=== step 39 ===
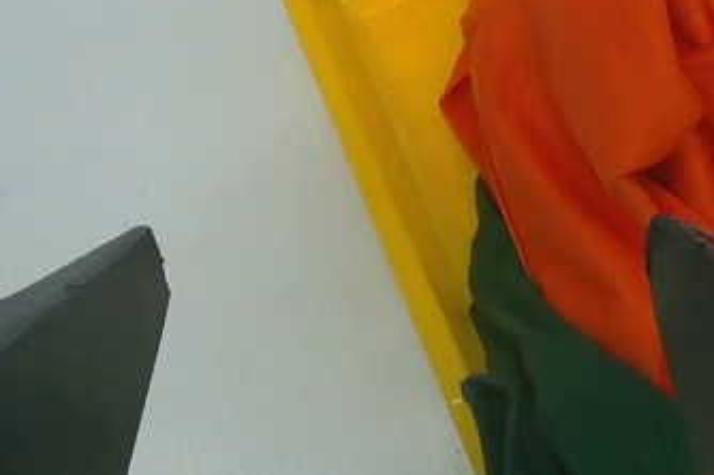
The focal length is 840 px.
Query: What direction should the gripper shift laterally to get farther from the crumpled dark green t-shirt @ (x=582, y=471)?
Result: left
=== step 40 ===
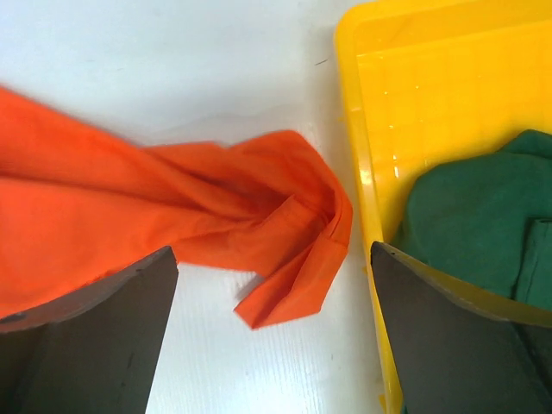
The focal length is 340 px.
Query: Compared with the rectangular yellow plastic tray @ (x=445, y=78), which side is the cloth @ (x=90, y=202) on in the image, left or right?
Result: left
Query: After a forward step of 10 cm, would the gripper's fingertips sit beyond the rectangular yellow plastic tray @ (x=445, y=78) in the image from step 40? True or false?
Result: False.
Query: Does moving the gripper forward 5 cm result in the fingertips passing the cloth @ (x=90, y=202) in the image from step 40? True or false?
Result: False.
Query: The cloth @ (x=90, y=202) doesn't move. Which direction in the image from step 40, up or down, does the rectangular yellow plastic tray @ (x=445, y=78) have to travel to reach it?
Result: down
